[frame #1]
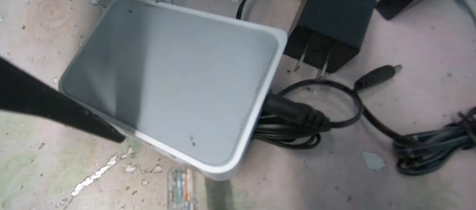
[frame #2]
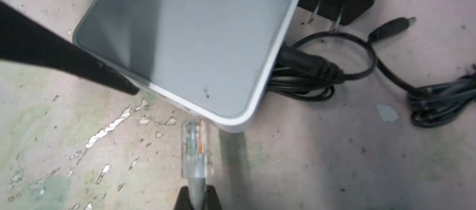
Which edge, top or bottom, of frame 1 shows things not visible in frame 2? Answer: top
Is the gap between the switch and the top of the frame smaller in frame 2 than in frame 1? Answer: yes
